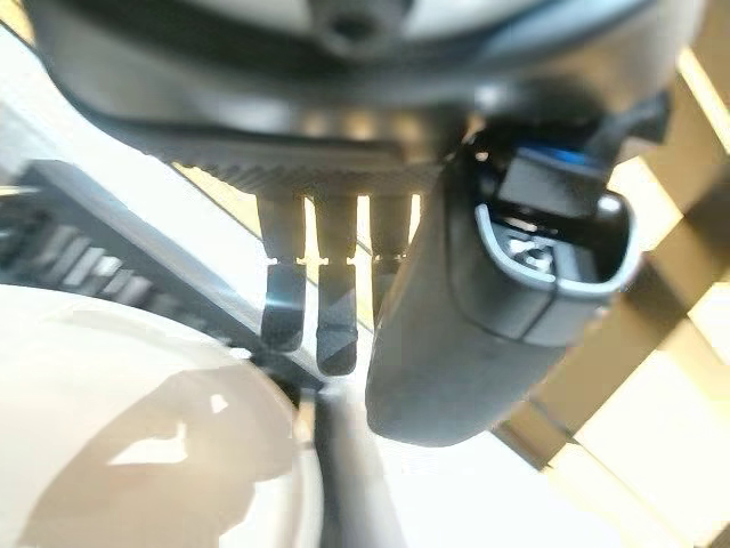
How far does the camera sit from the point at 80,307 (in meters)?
0.15

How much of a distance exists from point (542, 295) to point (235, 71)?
1.90 inches

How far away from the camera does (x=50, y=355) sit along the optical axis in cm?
13.4

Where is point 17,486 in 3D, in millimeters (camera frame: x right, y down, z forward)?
(-113, 62, 108)

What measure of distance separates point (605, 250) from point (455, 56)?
3.2 centimetres

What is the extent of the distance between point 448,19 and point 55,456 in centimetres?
16.8

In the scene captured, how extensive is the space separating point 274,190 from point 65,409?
0.405 feet

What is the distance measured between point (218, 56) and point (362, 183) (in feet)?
0.12

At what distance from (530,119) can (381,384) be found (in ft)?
0.20

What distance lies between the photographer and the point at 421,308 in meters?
0.06

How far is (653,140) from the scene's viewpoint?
0.170ft

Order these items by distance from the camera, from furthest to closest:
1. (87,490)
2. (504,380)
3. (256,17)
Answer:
(87,490)
(504,380)
(256,17)

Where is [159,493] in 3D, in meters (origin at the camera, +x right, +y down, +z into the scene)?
(-0.080, 0.074, 0.128)

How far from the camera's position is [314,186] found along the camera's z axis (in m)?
0.08

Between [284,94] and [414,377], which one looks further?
[414,377]

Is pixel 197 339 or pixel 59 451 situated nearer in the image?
pixel 59 451

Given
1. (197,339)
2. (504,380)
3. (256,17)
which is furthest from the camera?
(197,339)

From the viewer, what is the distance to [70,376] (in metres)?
0.14

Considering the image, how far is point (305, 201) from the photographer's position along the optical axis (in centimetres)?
11.1

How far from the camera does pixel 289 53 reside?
0.134 feet

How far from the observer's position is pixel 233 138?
0.05m

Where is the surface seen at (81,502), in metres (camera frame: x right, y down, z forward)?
(-0.098, 0.070, 0.114)
